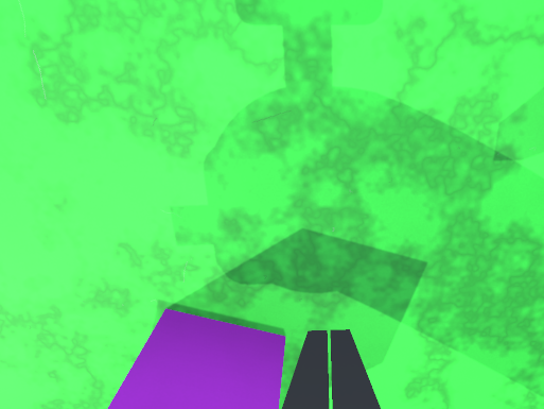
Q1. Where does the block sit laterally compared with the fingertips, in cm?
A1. 4.2 centimetres left.

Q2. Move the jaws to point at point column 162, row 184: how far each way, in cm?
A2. 5.9 centimetres left, then 2.6 centimetres up.

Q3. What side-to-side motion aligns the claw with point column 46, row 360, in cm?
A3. 11.8 centimetres left.

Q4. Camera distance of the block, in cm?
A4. Around 13.0 centimetres.

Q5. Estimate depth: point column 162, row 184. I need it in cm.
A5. Around 14.3 centimetres.

